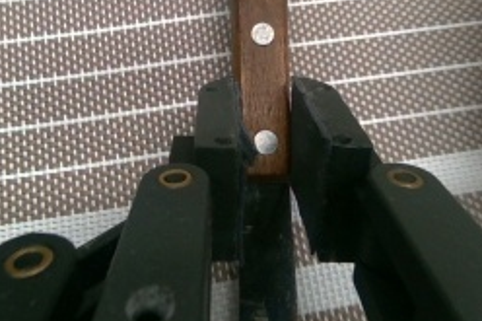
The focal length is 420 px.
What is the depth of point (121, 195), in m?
0.112
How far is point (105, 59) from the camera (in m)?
0.122
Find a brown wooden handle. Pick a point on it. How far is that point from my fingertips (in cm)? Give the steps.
Where the fingertips would meet: at (259, 116), depth ≈ 11.2 cm
Brown wooden handle: at (269, 8), depth ≈ 10.0 cm
Ahead = object depth - fingertip depth = 10.0 - 11.2 = -1.2 cm
Right of the fingertips ≈ 0.1 cm
Down from the fingertips ≈ -2.6 cm
Total distance = sqrt(ahead^2 + right^2 + down^2) = sqrt((-1.2)^2 + 0.1^2 + (-2.6)^2) = 2.9 cm
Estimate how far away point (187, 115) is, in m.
0.118
